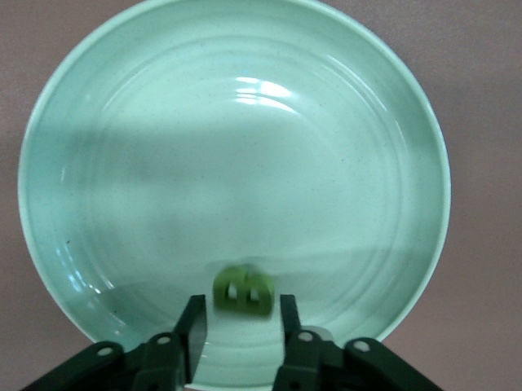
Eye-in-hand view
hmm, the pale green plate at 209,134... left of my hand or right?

Left

